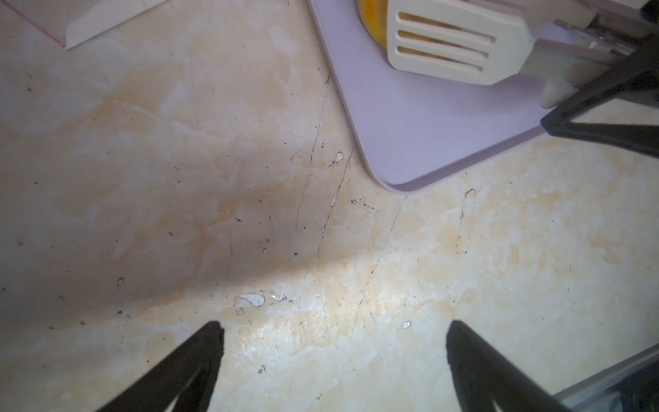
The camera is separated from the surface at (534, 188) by 23.1 cm.
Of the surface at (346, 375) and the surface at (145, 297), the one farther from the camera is the surface at (346, 375).
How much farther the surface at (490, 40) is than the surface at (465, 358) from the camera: 6.5 cm.
